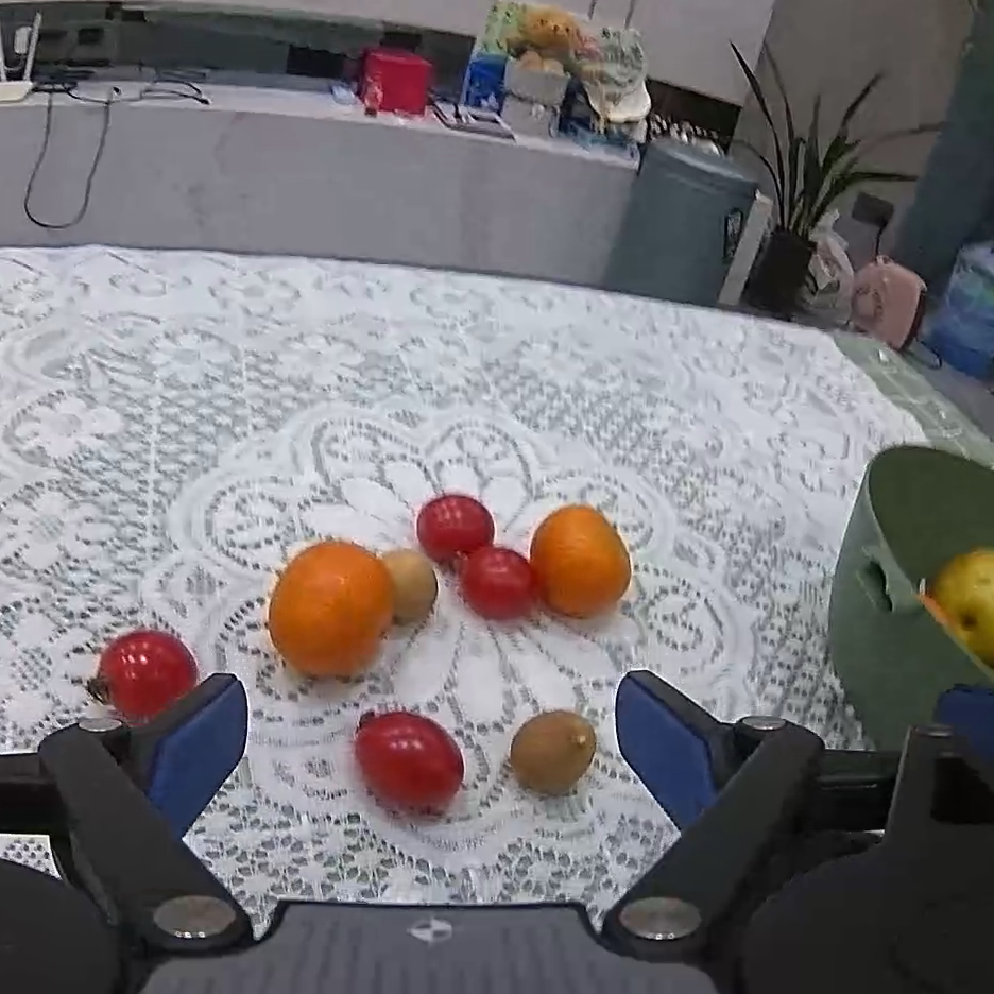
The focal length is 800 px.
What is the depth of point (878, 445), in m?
0.51
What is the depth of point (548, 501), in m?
0.38
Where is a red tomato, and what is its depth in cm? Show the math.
Position in the image: (411, 764)
Endpoints: (356, 760), (462, 760)
Apparent span = 462 - 356 = 106 px
Actual span ≈ 3.2 cm
Distance from the camera = focal length * actual span / apparent span = 800 * 3.2 / 106 = 24.2 cm
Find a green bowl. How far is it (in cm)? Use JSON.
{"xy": [924, 510], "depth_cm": 34.8}
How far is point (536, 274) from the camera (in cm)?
169.9
